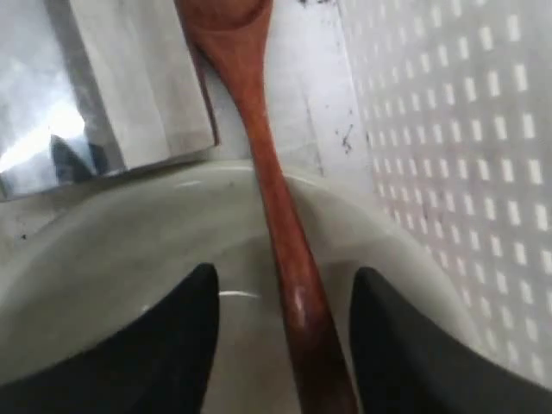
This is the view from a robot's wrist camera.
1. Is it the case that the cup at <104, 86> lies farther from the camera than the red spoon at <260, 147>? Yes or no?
No.
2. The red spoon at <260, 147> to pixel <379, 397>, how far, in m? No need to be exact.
0.07 m.
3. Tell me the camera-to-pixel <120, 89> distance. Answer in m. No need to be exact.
0.10 m.
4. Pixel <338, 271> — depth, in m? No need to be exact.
0.14 m.
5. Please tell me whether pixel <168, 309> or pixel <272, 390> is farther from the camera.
Pixel <272, 390>.
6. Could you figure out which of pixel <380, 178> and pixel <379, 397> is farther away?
Pixel <380, 178>.
